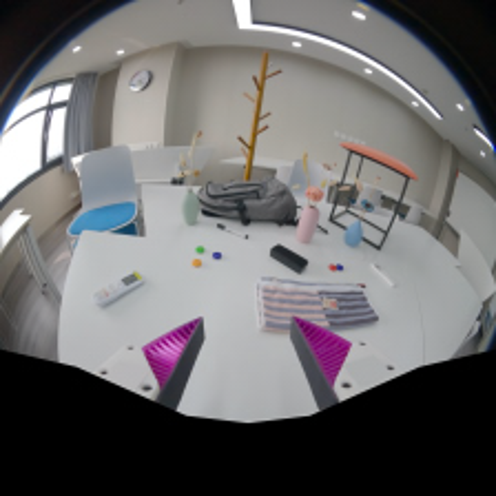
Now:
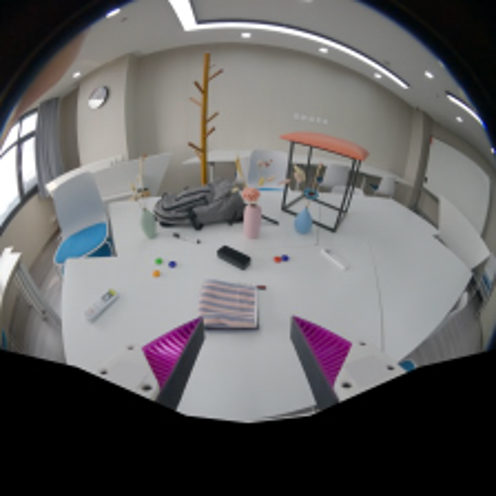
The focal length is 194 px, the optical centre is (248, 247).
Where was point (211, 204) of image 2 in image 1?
[263, 200]
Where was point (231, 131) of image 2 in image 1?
[271, 139]
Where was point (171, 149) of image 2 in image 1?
[209, 147]
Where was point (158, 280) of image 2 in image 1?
[198, 269]
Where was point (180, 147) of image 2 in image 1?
[220, 145]
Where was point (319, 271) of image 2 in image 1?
[372, 285]
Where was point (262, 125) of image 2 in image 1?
[303, 137]
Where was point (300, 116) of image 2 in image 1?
[340, 134]
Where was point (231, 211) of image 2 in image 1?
[283, 211]
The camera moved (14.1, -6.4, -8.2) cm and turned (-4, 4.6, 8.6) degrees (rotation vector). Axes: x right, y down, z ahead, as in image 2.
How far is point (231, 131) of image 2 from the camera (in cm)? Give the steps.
Match in image 1: (271, 139)
Lens distortion: too large to triangulate
Estimated depth: about 243.2 cm
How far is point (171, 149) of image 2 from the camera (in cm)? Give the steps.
Match in image 1: (209, 147)
Lens distortion: too large to triangulate
Estimated depth: about 243.9 cm
